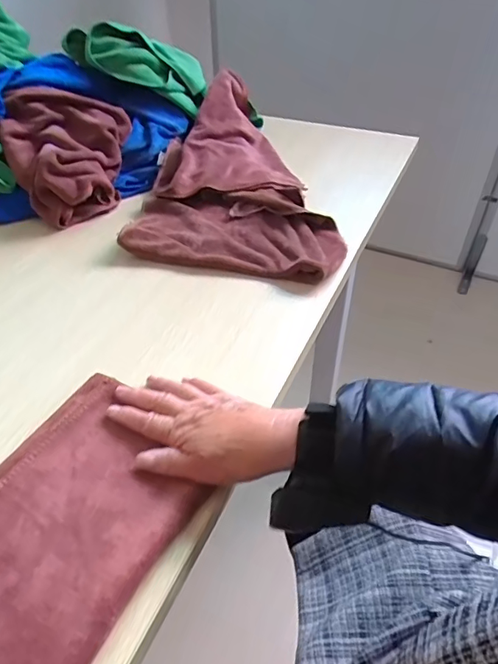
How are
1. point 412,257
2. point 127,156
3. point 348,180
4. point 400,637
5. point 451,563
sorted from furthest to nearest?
point 412,257
point 348,180
point 127,156
point 451,563
point 400,637

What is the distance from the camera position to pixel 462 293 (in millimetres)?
2049

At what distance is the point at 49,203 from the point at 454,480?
0.652m

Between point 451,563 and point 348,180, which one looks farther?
point 348,180

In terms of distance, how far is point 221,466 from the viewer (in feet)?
1.153

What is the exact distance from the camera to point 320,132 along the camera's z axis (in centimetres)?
111.5

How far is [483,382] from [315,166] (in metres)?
1.240

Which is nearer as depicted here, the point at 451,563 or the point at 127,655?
the point at 127,655

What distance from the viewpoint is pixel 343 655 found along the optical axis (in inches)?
16.19

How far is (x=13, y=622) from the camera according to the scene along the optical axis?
0.301m

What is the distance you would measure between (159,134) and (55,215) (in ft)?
0.827

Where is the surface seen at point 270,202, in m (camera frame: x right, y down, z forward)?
(0.031, -0.188, 0.692)

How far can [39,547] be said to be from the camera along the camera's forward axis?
0.337 metres

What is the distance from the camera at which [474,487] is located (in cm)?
31.1

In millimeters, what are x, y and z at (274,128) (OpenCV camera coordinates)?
(63, -497, 1165)

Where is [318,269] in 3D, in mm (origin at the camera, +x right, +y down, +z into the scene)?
(84, -76, 576)

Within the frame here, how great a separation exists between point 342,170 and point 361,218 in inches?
8.74

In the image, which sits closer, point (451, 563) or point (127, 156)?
point (451, 563)

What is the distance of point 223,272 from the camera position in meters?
0.610

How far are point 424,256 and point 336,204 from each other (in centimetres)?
104.5

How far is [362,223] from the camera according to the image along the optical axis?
1432 millimetres

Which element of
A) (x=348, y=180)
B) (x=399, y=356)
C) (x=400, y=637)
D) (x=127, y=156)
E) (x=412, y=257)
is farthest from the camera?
(x=412, y=257)

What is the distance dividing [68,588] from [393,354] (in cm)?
162.0
